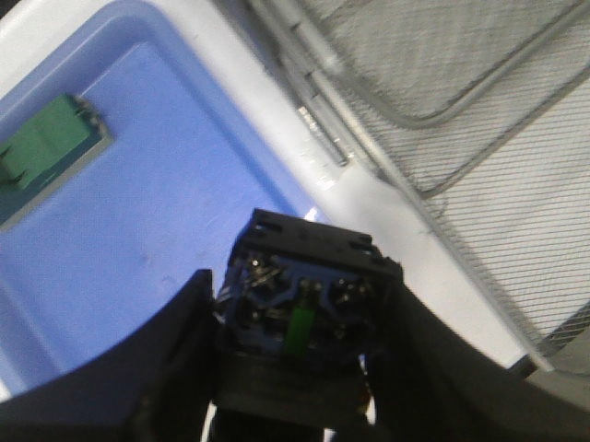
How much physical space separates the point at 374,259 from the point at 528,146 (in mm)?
279

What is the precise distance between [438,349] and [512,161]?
0.295m

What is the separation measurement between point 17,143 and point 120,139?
0.073 meters

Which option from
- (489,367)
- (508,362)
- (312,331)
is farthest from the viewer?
(508,362)

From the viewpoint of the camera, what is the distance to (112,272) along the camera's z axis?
0.363 m

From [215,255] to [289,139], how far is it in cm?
10.8

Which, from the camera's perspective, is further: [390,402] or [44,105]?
[44,105]

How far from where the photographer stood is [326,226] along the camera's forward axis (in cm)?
12.7

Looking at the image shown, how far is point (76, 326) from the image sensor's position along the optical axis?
0.363m

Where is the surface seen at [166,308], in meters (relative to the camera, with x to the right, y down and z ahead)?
(-0.027, 0.023, 0.096)

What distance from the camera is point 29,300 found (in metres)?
0.369

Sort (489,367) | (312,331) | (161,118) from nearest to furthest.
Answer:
1. (489,367)
2. (312,331)
3. (161,118)

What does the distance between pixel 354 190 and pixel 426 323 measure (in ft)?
0.858

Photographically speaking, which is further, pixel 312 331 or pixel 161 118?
pixel 161 118

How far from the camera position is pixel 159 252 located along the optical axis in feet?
1.178

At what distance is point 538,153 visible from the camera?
0.337 metres

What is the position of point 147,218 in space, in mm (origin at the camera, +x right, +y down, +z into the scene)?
(-118, 14, 362)

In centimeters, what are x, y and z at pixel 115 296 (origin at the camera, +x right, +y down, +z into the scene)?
(-14.3, 7.6, 36.2)

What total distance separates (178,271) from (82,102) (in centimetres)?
15.6

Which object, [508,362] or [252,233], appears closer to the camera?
[252,233]

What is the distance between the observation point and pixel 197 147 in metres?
0.359

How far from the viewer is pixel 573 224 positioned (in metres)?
0.331

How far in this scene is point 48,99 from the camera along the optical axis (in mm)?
351
